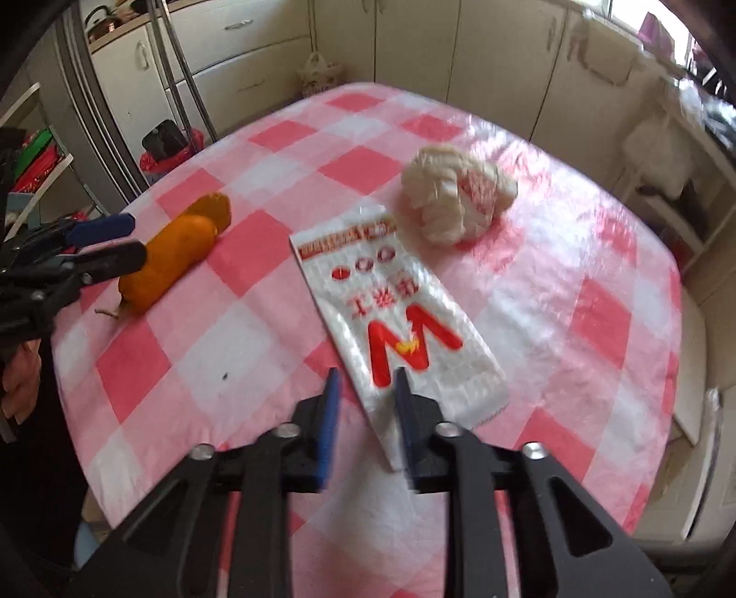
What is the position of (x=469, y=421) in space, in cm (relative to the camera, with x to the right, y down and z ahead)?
(4.7, 5.3, 11.9)

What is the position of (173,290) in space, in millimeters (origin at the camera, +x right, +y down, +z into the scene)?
(-126, -11, 152)

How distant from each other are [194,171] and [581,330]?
345 millimetres

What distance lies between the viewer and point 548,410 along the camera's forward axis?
0.119m

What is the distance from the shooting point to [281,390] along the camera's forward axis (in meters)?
0.126

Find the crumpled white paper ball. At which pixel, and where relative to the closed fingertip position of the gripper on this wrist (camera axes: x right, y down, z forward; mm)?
[458, 198], offset (50, -99, 18)

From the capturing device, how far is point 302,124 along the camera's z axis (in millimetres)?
249

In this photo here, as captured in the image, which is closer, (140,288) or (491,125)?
(140,288)

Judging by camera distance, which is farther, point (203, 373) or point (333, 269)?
point (333, 269)

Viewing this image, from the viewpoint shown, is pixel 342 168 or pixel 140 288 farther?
pixel 342 168

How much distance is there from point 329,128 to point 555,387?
0.290 meters

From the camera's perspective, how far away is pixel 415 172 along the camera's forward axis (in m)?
0.165

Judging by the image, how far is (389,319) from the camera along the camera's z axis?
0.144 m

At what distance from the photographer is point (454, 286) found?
0.508 feet

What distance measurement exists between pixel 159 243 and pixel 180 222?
1.9 centimetres

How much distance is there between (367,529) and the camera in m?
0.095

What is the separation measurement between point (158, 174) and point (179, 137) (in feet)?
0.412

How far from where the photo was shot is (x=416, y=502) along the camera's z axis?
101 millimetres
